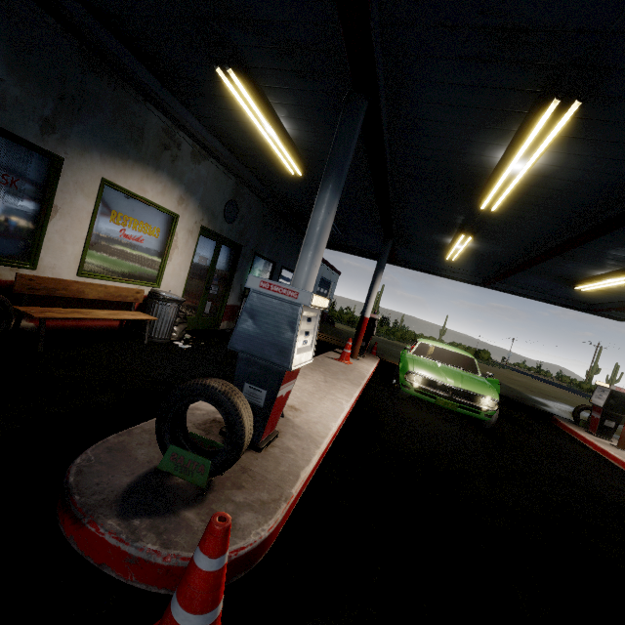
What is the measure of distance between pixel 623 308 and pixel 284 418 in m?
11.6

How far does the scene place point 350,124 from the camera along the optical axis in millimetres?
3611

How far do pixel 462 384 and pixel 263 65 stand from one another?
6.27 meters

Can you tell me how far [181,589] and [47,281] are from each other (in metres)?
4.69

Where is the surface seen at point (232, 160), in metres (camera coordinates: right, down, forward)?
(-1.85, -3.52, 7.25)

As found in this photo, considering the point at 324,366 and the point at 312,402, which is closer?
the point at 312,402

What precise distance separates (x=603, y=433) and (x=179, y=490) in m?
11.4

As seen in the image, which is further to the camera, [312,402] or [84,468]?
[312,402]

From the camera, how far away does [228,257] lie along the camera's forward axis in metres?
8.70

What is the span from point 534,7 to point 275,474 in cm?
420

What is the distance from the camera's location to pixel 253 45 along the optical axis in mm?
3637

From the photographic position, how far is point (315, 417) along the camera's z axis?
4094mm

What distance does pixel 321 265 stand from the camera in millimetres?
19922

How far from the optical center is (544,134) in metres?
3.51

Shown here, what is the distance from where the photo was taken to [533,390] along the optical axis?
21250 mm

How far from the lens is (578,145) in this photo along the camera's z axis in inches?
146

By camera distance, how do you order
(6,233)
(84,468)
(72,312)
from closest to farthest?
(84,468)
(6,233)
(72,312)

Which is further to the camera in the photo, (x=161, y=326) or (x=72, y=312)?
(x=161, y=326)

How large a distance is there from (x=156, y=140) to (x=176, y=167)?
2.01 feet

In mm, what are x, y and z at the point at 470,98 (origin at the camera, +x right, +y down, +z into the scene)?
(1748, -2375, 3463)

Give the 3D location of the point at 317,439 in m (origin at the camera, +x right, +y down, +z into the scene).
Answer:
(0.06, 1.41, 3.46)

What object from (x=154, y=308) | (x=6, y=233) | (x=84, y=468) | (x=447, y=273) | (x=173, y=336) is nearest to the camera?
(x=84, y=468)

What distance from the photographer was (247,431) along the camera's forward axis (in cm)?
218
